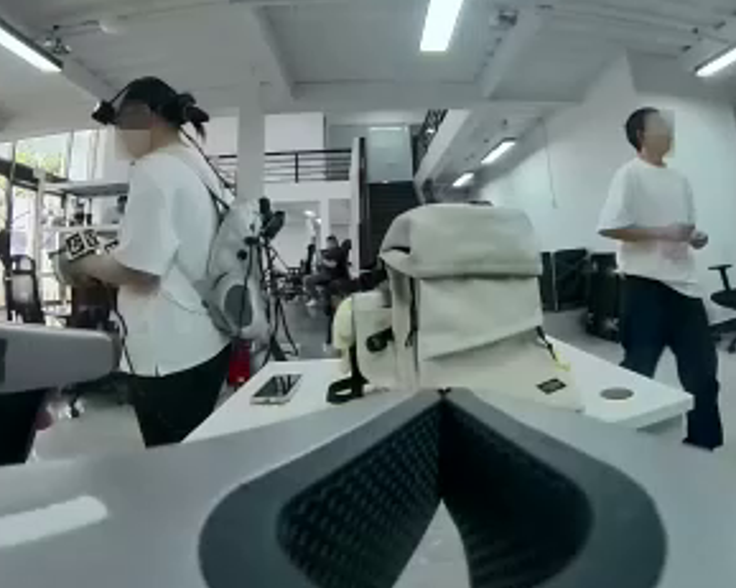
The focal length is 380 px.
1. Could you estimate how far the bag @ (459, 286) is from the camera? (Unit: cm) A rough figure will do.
62 cm
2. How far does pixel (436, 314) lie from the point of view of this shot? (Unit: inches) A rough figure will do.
24 in
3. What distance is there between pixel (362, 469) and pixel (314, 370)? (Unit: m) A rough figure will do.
0.89 m
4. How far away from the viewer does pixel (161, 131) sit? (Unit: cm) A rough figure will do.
96 cm
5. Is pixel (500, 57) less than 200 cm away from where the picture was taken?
no
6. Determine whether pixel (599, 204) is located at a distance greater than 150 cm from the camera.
yes
